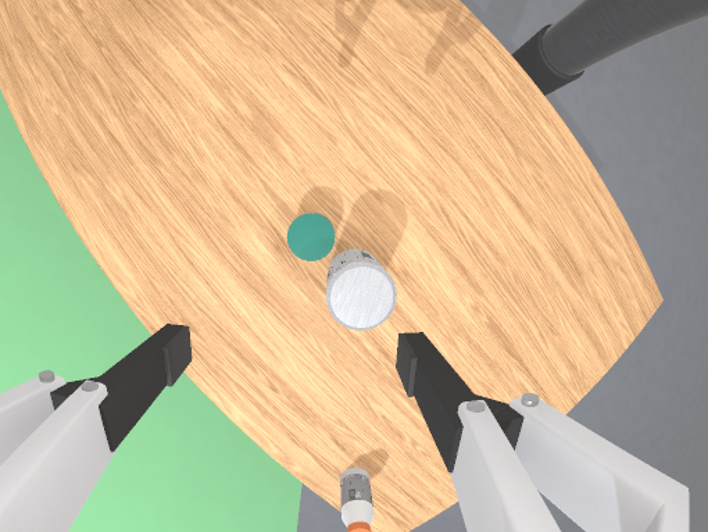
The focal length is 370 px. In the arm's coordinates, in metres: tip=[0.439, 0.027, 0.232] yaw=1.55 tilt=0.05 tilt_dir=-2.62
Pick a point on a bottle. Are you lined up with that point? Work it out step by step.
Bottle: at (357, 503)
Going straight down, the gripper lands at: (318, 256)
Error right in the picture ~ 0.055 m
Error up in the picture ~ -0.325 m
Picture right, in the arm's axes = (cos(yaw), sin(yaw)) = (cos(1.55), sin(1.55)) = (0.021, 1.000)
Picture up, in the arm's axes = (-sin(yaw), cos(yaw)) = (-1.000, 0.021)
Move = error right * picture right + error up * picture up = 0.055 * (0.021, 1.000) + (-0.325) * (-1.000, 0.021) = (0.326, 0.048) m
Goal = tip + move = (0.439, 0.027) + (0.326, 0.048) = (0.765, 0.075) m
Length of the move = sqrt(0.326**2 + 0.048**2) = 0.330 m
Lined up (within 0.02 m)? 0.330 >= 0.02, so no
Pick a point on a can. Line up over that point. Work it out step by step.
Can: at (360, 291)
Going straight down, the gripper lands at: (318, 256)
Error right in the picture ~ 0.040 m
Error up in the picture ~ -0.022 m
Picture right, in the arm's axes = (cos(yaw), sin(yaw)) = (cos(1.55), sin(1.55)) = (0.021, 1.000)
Picture up, in the arm's axes = (-sin(yaw), cos(yaw)) = (-1.000, 0.021)
Move = error right * picture right + error up * picture up = 0.040 * (0.021, 1.000) + (-0.022) * (-1.000, 0.021) = (0.023, 0.040) m
Goal = tip + move = (0.439, 0.027) + (0.023, 0.040) = (0.462, 0.067) m
Length of the move = sqrt(0.023**2 + 0.040**2) = 0.046 m
Lined up before the move (within 0.02 m)? 0.046 >= 0.02, so no
